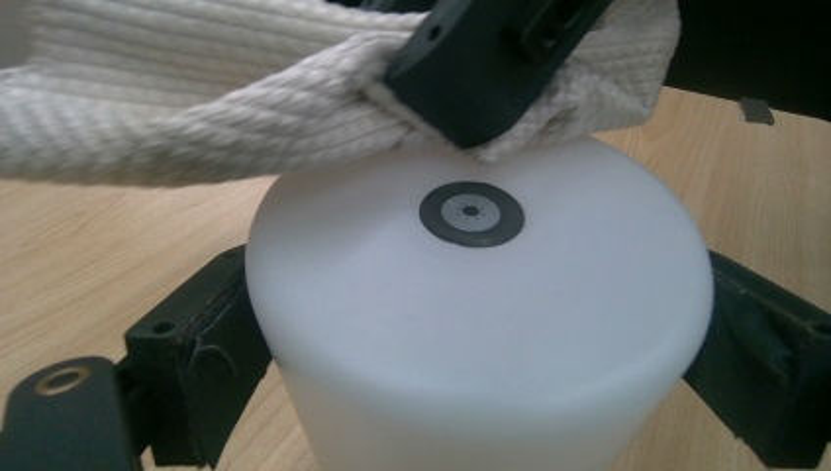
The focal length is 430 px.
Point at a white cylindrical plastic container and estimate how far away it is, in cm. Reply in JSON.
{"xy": [483, 295], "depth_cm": 5.6}
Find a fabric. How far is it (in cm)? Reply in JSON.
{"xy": [175, 93], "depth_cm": 7.5}
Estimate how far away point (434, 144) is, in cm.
7.5
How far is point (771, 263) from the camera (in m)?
0.236
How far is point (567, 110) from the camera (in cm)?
8.4
